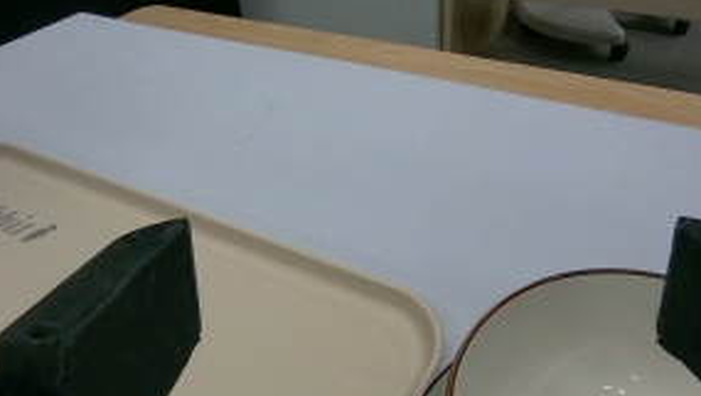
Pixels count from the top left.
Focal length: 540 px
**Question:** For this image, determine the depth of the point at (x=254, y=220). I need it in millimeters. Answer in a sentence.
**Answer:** The estimated depth of the point at (x=254, y=220) from the camera is 323 mm.

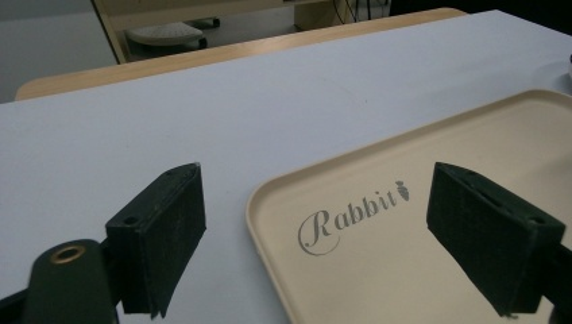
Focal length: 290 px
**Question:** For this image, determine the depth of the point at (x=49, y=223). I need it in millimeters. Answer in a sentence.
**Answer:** The estimated depth of the point at (x=49, y=223) from the camera is 212 mm.

